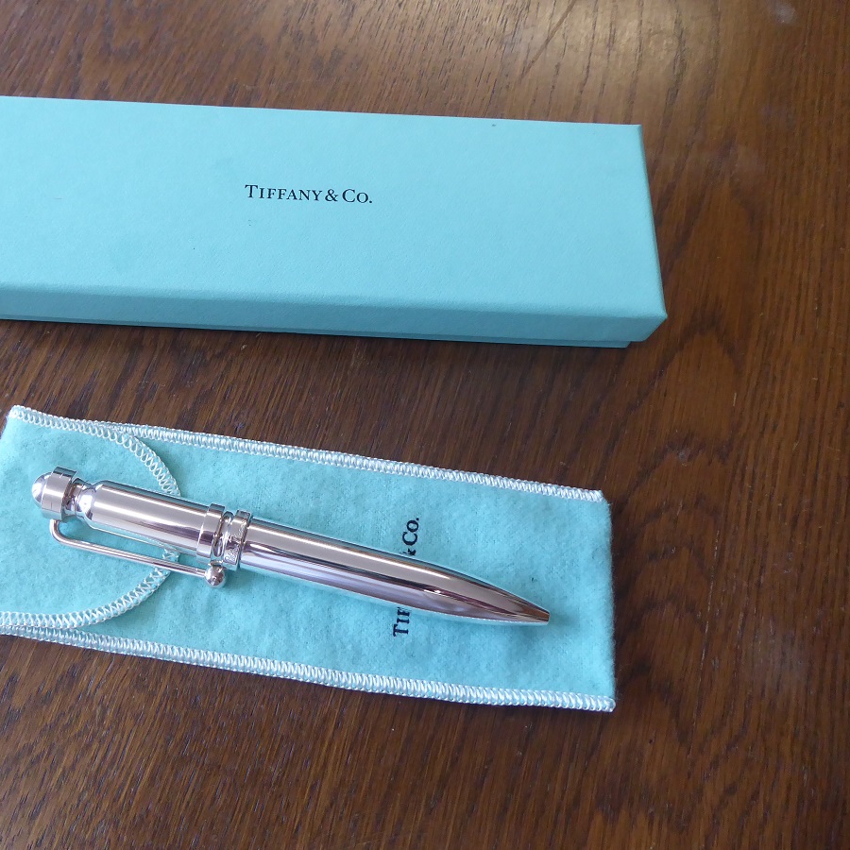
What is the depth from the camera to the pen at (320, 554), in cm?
19.3
